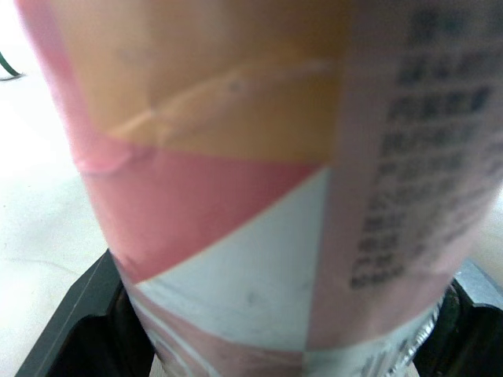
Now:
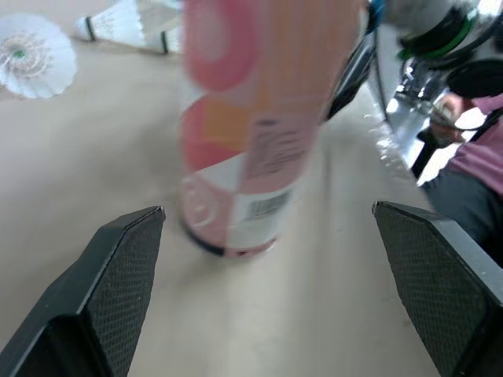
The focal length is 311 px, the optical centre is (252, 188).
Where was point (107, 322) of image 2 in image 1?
on the gripper
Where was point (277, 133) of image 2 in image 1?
moved
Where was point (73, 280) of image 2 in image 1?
on the gripper
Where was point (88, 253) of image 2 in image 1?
on the gripper
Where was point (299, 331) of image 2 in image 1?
out of view
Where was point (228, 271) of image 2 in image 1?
out of view
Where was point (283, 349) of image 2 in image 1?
out of view
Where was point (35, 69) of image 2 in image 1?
out of view
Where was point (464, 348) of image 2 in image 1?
on the gripper
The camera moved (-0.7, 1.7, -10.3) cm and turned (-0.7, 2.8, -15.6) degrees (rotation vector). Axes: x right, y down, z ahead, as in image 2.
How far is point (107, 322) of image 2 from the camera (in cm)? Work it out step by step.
Match in image 1: it moves with the camera, so can't triangulate
Depth by eye ≈ 6.1 cm
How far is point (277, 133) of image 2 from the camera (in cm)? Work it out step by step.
Match in image 1: it moved, so can't triangulate
Depth by eye ≈ 11.2 cm
